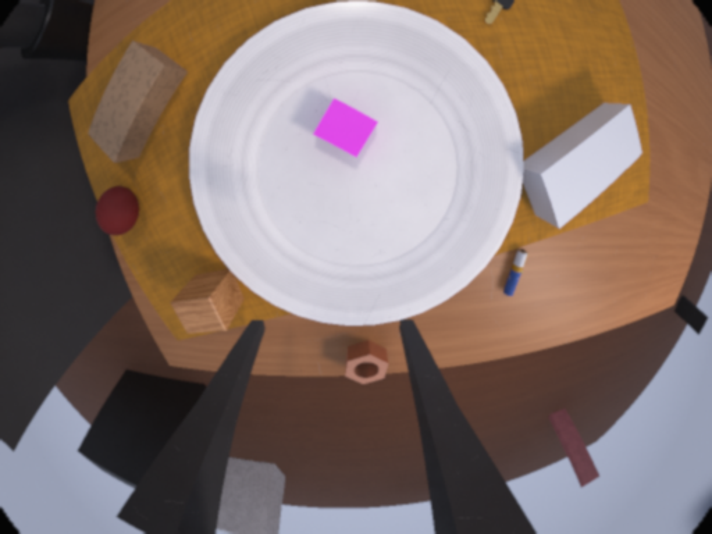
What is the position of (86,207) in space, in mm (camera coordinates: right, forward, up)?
(-511, 311, 112)

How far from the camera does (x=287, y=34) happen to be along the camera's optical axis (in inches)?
4.71

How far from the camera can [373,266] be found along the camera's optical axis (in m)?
0.207

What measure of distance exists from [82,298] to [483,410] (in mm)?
2034

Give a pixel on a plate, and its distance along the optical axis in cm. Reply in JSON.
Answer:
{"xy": [374, 203], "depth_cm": 18.5}

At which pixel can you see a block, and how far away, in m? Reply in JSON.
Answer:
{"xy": [345, 127], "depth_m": 0.147}

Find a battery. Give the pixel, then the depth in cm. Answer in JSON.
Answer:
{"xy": [515, 271], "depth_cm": 20.8}

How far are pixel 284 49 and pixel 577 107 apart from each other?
0.786 ft

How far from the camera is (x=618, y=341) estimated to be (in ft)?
4.304

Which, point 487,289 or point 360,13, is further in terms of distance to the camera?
point 487,289

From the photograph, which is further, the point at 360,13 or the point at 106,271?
the point at 106,271

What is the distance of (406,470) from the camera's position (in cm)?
196.8

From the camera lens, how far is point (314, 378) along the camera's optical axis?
4.100ft

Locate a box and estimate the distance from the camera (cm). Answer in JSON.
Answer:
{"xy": [134, 100], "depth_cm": 11.3}

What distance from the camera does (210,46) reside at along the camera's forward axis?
0.415ft

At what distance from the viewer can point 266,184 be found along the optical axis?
0.176 meters

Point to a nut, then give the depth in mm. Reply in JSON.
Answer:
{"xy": [366, 369], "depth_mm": 257}

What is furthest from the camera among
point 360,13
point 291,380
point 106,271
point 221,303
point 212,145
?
point 291,380

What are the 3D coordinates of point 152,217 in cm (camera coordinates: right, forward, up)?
(-18.1, 18.6, 4.4)

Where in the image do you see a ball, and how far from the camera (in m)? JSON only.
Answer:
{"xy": [117, 210], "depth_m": 0.146}

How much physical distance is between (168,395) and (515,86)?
6.039ft

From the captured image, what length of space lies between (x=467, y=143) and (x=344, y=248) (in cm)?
11.9

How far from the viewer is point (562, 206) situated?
15.4 centimetres
